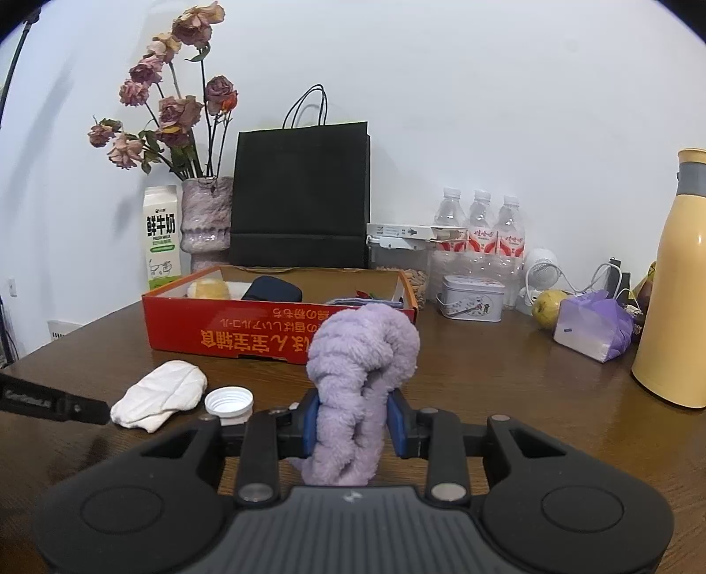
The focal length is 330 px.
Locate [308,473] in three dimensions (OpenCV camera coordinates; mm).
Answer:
(-18, 60, 117)

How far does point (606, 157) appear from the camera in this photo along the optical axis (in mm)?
511

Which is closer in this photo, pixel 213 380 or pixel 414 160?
pixel 213 380

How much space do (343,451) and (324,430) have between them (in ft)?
0.036

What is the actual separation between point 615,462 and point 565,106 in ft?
2.320

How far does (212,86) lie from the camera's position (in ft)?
1.386

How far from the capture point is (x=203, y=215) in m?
0.558

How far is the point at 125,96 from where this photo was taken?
42.3 cm

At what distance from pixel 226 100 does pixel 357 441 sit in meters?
0.517

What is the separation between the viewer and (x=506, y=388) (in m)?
0.316

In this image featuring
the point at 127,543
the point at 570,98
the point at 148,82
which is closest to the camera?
the point at 127,543

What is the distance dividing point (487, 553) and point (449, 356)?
1.212 feet

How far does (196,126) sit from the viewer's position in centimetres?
59.6

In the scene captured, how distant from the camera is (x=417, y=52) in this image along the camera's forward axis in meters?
0.516

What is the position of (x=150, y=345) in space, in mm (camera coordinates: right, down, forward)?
(-266, 35, 369)

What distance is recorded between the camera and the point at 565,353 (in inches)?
15.79

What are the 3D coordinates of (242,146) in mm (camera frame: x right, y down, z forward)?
(-211, -323, 531)

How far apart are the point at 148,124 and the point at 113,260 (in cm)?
40.1

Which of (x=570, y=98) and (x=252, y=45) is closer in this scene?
(x=570, y=98)

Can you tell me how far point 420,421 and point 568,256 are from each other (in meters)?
0.690

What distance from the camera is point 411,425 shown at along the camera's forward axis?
0.333 feet

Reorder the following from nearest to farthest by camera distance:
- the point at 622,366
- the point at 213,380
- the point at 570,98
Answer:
the point at 213,380 → the point at 622,366 → the point at 570,98

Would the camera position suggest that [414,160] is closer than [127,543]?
No
